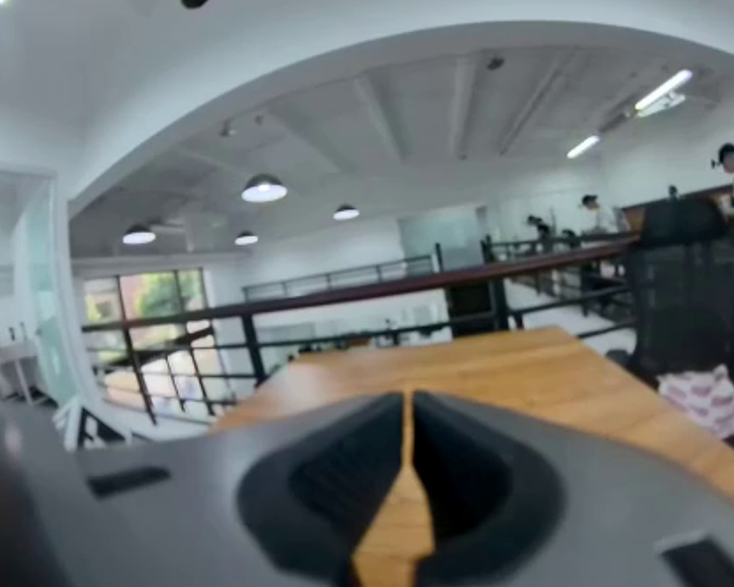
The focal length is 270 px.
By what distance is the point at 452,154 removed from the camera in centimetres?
547.0

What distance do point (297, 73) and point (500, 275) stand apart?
55.05 inches

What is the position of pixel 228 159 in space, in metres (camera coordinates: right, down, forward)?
(-2.528, -2.305, 4.203)

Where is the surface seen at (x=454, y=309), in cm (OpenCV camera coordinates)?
(151.8, 29.5, 449.2)

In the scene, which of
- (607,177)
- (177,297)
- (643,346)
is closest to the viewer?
(643,346)

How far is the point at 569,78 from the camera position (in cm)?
244.3

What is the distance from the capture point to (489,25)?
784 mm

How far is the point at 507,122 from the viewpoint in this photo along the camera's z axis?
4.10 metres

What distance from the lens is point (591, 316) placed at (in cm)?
252.7

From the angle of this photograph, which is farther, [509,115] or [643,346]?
[509,115]

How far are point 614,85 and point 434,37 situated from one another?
4.28m

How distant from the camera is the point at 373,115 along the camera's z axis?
385.0 centimetres

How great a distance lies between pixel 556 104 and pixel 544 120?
0.59 metres

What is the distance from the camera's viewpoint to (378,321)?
6.49m

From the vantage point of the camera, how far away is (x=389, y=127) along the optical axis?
169.94 inches

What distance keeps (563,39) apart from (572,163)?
5.76m

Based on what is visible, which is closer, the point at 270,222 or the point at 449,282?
the point at 449,282

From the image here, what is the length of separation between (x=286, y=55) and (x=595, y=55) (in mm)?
3906

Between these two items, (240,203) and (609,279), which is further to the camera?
(240,203)

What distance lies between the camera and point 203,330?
6.38m

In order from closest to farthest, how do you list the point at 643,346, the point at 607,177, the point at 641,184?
the point at 643,346 → the point at 641,184 → the point at 607,177

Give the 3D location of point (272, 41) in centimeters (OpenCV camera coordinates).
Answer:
(-55.2, -130.0, 103.5)

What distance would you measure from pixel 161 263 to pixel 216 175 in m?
2.17
